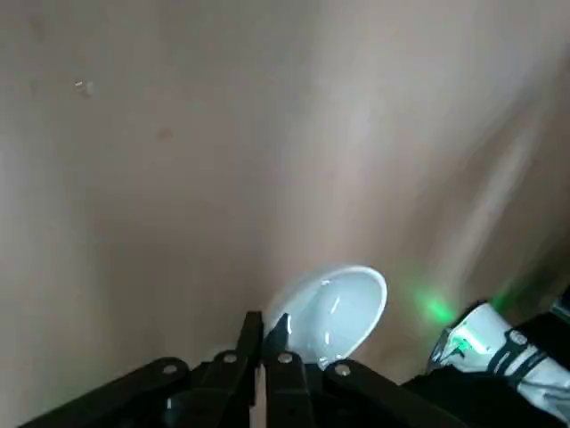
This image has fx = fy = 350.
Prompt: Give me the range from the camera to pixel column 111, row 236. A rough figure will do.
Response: roughly 35 cm

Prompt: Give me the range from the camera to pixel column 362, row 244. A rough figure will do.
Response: roughly 55 cm

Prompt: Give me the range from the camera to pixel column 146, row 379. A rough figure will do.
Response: roughly 10 cm

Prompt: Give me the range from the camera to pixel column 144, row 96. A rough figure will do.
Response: roughly 30 cm

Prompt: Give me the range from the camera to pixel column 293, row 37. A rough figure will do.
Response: roughly 33 cm

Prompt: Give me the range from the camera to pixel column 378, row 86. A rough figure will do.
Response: roughly 41 cm

